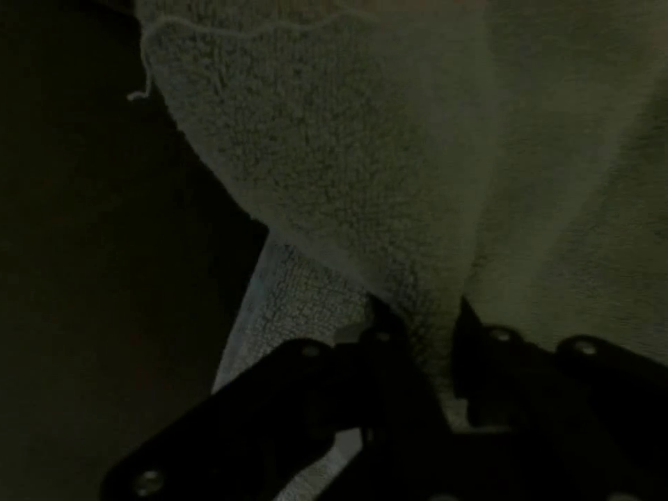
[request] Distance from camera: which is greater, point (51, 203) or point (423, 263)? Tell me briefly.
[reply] Between point (51, 203) and point (423, 263), the greater distance from the camera belongs to point (51, 203).
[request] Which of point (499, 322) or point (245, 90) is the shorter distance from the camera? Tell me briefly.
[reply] Of point (245, 90) and point (499, 322), the one nearer the lens is point (245, 90).
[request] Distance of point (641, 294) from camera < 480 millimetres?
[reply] yes
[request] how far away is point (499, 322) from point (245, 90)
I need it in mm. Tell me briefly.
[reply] A string stretched from point (245, 90) to point (499, 322) would measure 142 millimetres.
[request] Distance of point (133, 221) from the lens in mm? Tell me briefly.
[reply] From the lens, point (133, 221) is about 218 millimetres away.
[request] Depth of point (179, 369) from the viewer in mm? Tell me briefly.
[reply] Point (179, 369) is at a depth of 238 millimetres.
